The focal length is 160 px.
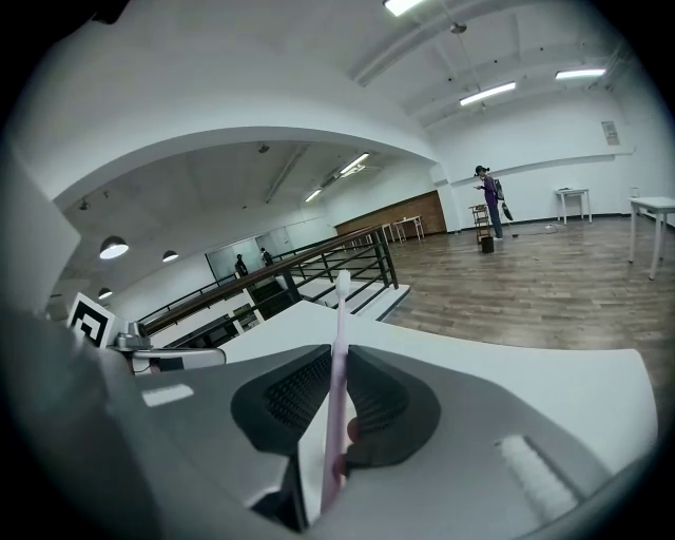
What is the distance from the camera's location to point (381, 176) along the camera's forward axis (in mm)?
5164

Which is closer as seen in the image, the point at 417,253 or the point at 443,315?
the point at 443,315

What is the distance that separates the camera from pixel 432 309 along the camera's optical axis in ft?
5.071

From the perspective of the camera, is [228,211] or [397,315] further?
[228,211]

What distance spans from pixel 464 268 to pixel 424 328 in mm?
1418

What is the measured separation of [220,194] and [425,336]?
20.958 ft

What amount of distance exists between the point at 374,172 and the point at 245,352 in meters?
6.284

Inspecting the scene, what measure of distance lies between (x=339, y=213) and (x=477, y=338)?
5978mm

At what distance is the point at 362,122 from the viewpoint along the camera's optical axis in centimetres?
174.3

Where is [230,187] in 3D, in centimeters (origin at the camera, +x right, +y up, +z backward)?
(-352.7, 258.1, -422.0)

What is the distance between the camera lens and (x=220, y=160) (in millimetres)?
2872

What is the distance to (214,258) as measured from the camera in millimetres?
5317

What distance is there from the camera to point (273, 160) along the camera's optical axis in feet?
12.291

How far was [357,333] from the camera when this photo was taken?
0.458 m

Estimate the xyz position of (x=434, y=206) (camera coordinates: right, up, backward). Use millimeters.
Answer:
(2933, 1904, -4368)

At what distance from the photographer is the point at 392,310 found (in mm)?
1810

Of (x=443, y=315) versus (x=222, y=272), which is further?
(x=222, y=272)

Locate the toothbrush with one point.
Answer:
(339, 315)
